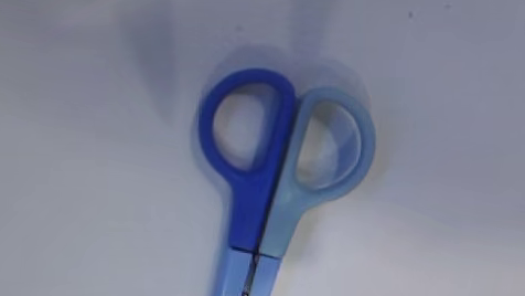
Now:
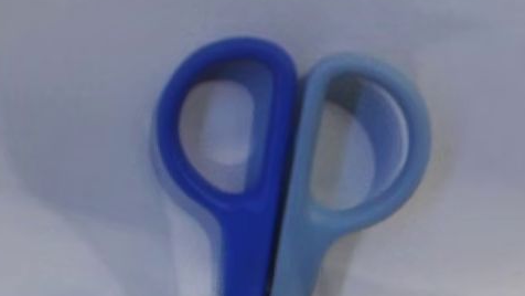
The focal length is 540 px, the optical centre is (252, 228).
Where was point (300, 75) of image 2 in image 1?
[297, 97]
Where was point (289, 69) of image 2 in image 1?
[291, 92]
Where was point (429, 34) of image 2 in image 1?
[380, 81]
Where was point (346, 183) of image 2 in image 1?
[318, 172]
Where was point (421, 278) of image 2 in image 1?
[361, 242]
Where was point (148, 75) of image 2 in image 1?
[196, 85]
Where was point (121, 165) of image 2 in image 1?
[170, 143]
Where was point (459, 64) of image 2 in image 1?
[397, 102]
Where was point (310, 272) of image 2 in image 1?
[289, 228]
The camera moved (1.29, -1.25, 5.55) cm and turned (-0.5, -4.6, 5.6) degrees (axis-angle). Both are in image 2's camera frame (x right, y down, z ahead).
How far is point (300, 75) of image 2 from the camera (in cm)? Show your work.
In image 1: (297, 97)
Lens distortion: small
Corrected for the turn = (297, 97) rotated by (0.5, 4.6, -5.6) degrees = (328, 85)
Shift in x = 328 - 300 = 28 px
Pixels from centre = 328 - 252 = 76 px
Depth = (focal length * move right - pixels from centre * move ahead) / shift = (540 * 1.29 - 76 * 5.55) / 28 = (696.6 - 421.8) / 28 = 274.8 / 28 = 9.8 cm
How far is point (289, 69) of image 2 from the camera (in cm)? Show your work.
In image 1: (291, 92)
Lens distortion: small
Corrected for the turn = (291, 92) rotated by (0.5, 4.6, -5.6) degrees = (321, 81)
Shift in x = 321 - 289 = 32 px
Pixels from centre = 321 - 252 = 69 px
Depth = (focal length * move right - pixels from centre * move ahead) / shift = (540 * 1.29 - 69 * 5.55) / 32 = (696.6 - 382.95) / 32 = 313.65 / 32 = 9.8 cm
